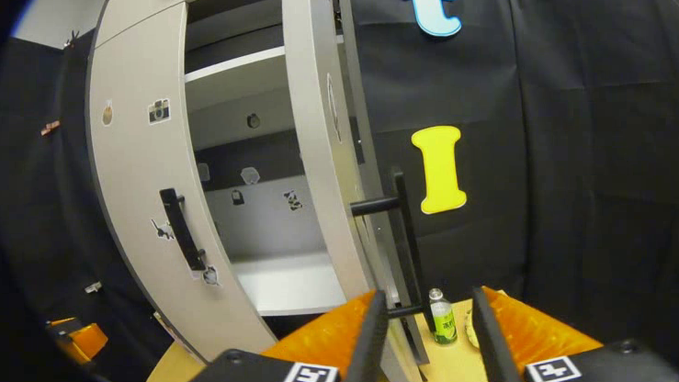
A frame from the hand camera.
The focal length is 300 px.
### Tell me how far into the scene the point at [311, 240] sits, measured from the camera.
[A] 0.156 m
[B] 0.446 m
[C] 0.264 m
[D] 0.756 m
[D] 0.756 m

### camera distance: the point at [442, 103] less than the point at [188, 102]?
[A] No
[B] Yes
[A] No

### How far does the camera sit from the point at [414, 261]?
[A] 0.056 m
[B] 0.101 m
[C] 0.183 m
[C] 0.183 m

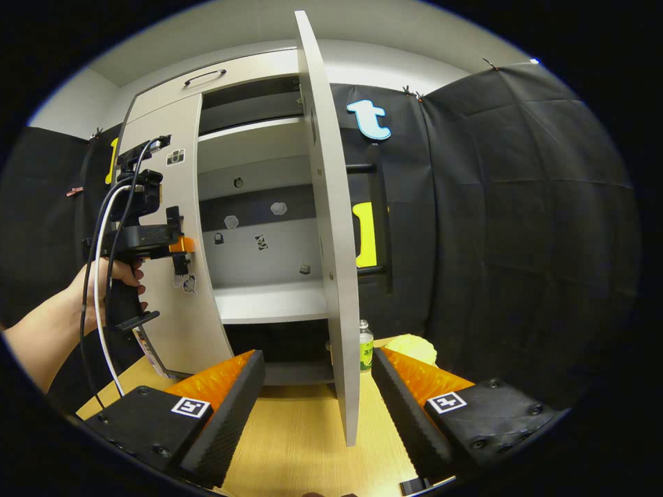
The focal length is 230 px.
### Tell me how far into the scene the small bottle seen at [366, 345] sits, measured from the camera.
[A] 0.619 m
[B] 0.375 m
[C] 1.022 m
[A] 0.619 m

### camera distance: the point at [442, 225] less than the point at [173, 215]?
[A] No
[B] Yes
[A] No

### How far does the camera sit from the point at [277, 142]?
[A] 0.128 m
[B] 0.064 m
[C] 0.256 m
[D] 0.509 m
[D] 0.509 m

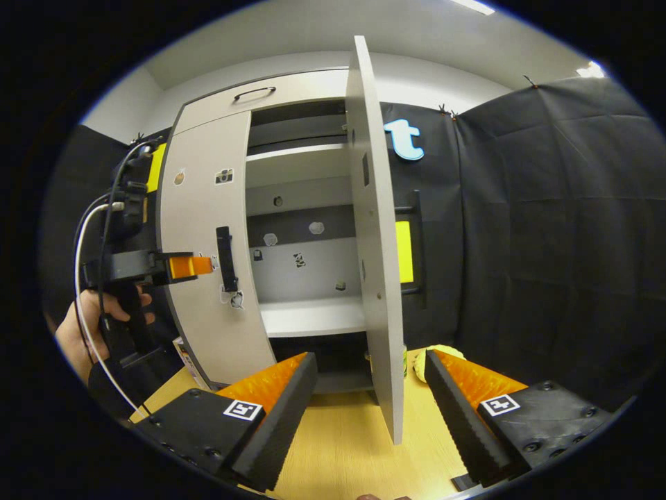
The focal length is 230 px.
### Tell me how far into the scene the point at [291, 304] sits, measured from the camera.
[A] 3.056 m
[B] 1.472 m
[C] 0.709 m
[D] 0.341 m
[C] 0.709 m

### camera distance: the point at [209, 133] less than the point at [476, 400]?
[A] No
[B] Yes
[A] No

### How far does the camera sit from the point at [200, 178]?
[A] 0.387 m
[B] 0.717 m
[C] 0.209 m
[A] 0.387 m

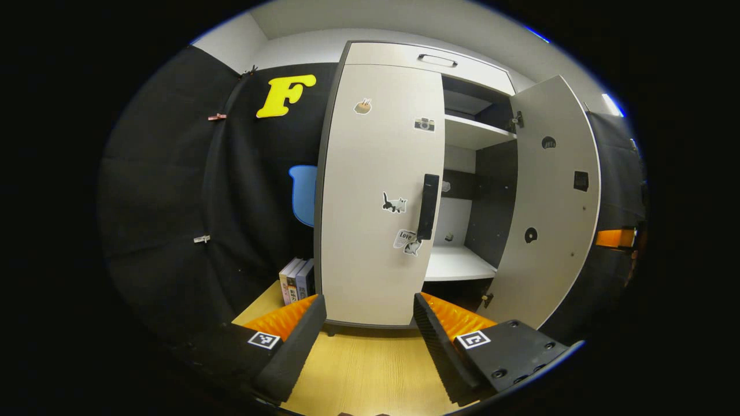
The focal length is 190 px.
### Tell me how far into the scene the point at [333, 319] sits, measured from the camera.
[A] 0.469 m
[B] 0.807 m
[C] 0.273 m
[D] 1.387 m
[A] 0.469 m

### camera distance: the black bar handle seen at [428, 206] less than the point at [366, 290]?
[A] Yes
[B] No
[A] Yes

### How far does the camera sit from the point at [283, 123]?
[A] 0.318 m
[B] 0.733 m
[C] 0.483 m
[B] 0.733 m

